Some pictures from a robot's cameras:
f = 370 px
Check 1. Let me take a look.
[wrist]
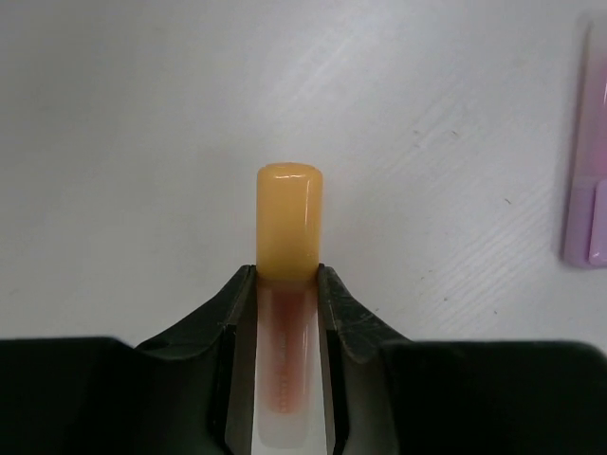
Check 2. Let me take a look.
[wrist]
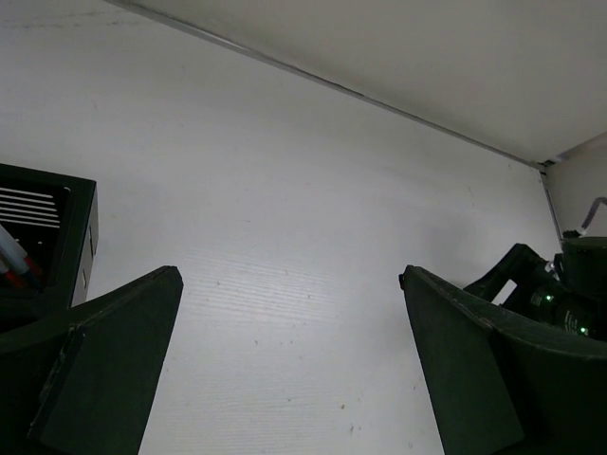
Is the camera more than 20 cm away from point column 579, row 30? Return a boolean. true
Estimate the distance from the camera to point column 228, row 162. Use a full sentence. Relative to the camera, point column 228, row 162 sits at a depth of 48.3 cm.
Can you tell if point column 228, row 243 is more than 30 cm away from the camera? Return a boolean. true
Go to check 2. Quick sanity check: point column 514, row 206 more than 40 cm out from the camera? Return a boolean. true
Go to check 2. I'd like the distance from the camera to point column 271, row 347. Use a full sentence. The camera's distance to point column 271, row 347 comes out to 42.5 cm.
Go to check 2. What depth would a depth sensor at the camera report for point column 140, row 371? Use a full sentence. The scene depth at point column 140, row 371 is 11.4 cm.
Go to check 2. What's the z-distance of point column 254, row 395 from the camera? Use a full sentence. Along the camera's viewing axis, point column 254, row 395 is 39.8 cm out.
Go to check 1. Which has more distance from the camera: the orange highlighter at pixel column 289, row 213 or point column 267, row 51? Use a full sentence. Of point column 267, row 51 and the orange highlighter at pixel column 289, row 213, the more distant from the viewpoint is point column 267, row 51.
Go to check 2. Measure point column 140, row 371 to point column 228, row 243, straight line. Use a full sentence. The segment joining point column 140, row 371 and point column 228, row 243 has a length of 33.4 cm.
